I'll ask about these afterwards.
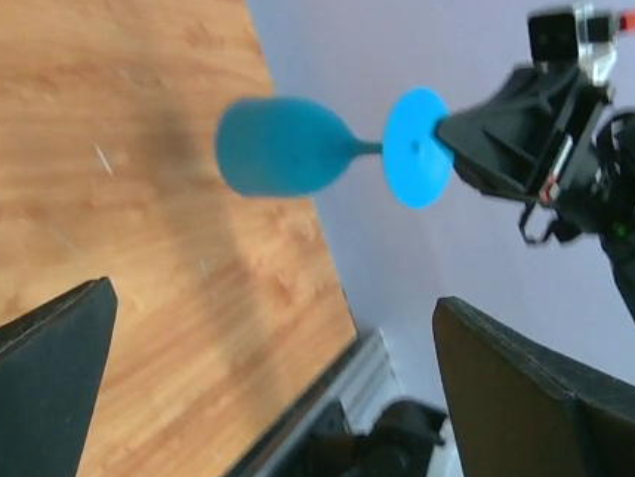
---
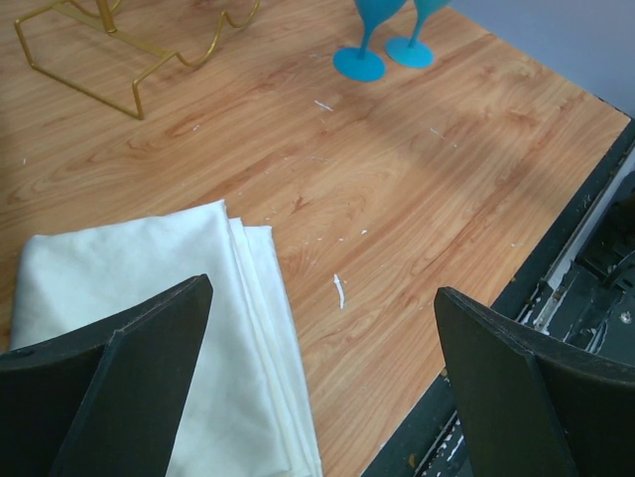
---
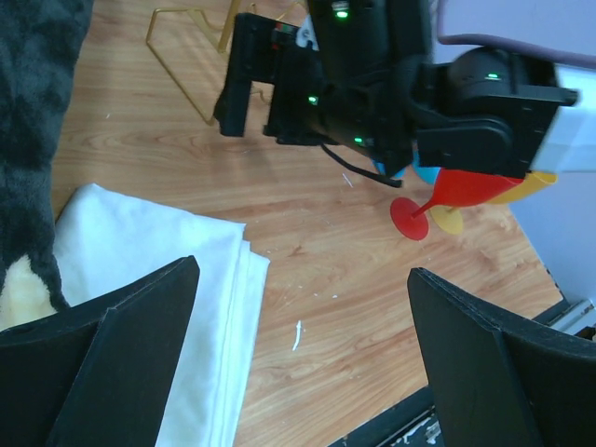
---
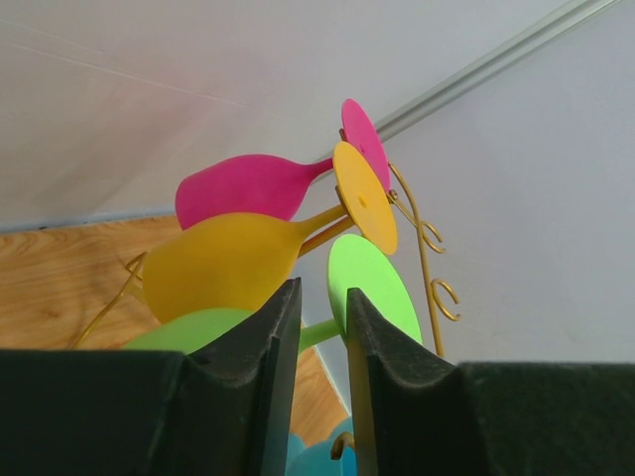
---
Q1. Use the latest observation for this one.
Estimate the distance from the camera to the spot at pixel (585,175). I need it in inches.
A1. 22.5 in.

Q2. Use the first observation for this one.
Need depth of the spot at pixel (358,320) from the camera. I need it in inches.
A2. 36.4 in.

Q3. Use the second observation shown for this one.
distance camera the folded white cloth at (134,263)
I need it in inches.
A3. 12.5 in.

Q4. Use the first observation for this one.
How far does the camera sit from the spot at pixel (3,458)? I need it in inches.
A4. 3.4 in.

